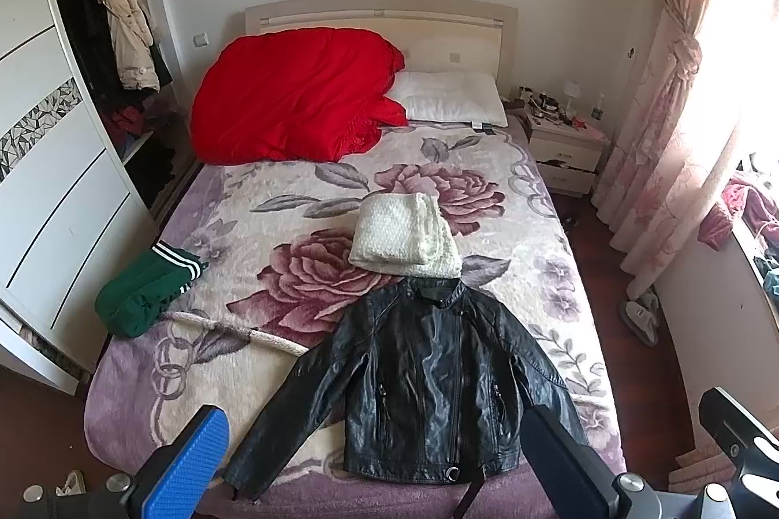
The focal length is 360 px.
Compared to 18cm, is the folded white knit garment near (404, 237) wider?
yes
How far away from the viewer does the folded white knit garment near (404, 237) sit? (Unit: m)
0.873
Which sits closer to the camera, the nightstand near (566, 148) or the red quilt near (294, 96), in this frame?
red quilt
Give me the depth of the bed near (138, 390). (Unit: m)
0.755
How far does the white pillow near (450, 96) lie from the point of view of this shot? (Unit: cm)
132.7
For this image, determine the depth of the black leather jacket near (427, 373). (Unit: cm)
71.6
